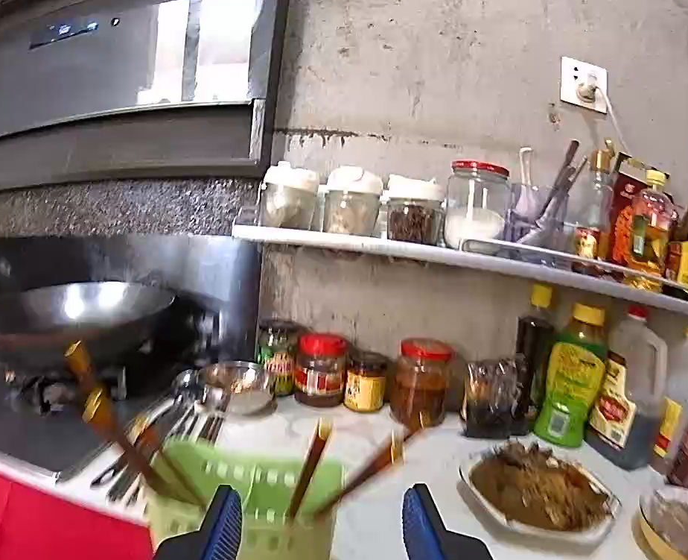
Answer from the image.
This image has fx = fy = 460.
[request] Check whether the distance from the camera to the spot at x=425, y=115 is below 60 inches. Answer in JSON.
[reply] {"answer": true}
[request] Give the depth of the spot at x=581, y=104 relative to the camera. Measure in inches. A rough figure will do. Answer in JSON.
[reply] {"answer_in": 27}
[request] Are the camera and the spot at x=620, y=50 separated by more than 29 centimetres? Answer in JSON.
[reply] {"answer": true}
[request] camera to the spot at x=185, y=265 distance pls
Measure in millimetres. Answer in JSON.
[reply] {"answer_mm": 816}
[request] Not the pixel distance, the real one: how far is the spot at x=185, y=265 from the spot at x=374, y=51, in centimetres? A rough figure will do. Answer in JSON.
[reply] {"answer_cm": 51}
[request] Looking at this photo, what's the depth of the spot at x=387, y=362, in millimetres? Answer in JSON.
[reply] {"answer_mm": 765}
